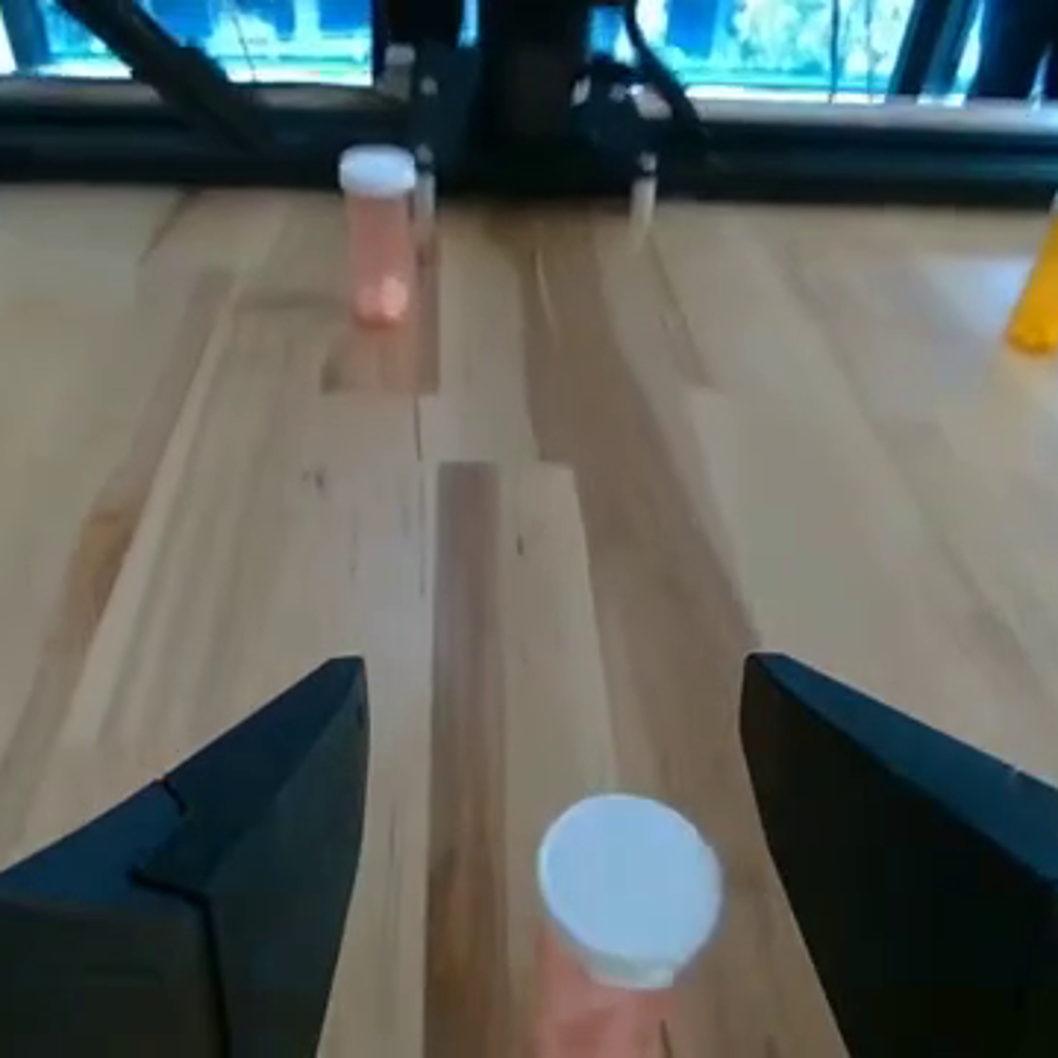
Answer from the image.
An arrow in the image starts at the white cap seen at [627, 862] and ends at the pink bottle seen at [374, 166]. Ignoring vertical movement, which way does it point, right or left?

Left

If the white cap seen at [627, 862] and the pink bottle seen at [374, 166] were accidentally swapped, on which side of the pink bottle seen at [374, 166] would the white cap seen at [627, 862] then be, left or right?

Left

Suppose one were moved onto the camera's line of sight to the other, both keeping their distances. Which of the white cap seen at [627, 862] or the pink bottle seen at [374, 166] would do the blocking?

The white cap

